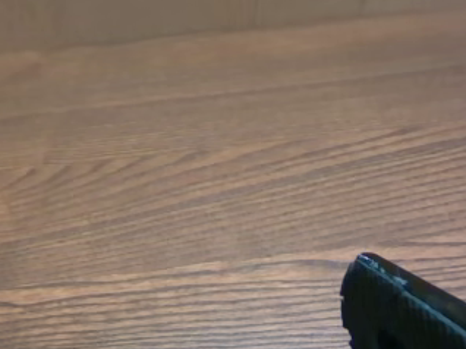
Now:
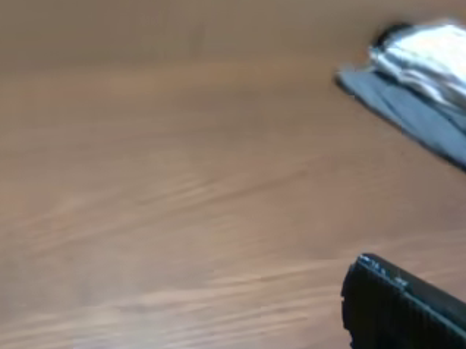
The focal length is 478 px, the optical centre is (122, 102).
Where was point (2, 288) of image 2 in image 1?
[154, 233]
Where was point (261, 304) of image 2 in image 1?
out of view
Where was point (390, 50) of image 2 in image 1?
out of view
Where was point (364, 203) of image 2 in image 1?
out of view
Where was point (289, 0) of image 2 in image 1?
out of view
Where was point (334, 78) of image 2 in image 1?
out of view
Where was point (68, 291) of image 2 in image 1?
[233, 240]
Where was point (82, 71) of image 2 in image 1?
[227, 33]
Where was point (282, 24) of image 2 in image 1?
out of view
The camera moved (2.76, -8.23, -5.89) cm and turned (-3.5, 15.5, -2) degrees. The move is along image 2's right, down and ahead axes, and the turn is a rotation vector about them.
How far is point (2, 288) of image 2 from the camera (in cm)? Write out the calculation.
Same point in image 1: (154, 233)
Lens distortion: small
Corrected for the turn = (154, 233) rotated by (3.5, -15.5, 2) degrees = (20, 203)
Shift in y = 203 - 288 = -85 px
Pixels from centre = 203 - 102 = 101 px
Depth = (focal length * move down - pixels from centre * move ahead) / shift = (478 * (-8.23) - 101 * (-5.89)) / (-85) = (-3933.94 - (-594.89)) / (-85) = -3339.05 / (-85) = 39.3 cm
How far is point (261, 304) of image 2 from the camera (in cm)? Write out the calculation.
Same point in image 1: out of view, so can't triangulate
Depth ≈ 40.2 cm
